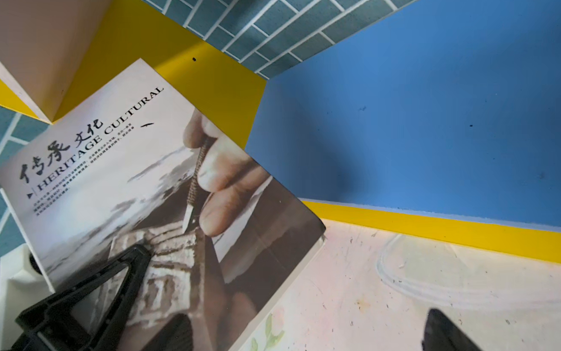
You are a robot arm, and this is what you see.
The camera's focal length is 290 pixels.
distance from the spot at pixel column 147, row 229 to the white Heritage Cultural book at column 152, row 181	3.6 centimetres
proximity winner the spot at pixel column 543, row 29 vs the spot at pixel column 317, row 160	The spot at pixel column 543, row 29
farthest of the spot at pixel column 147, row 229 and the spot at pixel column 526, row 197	The spot at pixel column 147, row 229
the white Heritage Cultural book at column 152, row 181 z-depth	23.6 centimetres
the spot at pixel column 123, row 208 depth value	23.1 centimetres
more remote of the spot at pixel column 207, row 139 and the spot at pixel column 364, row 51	The spot at pixel column 364, row 51
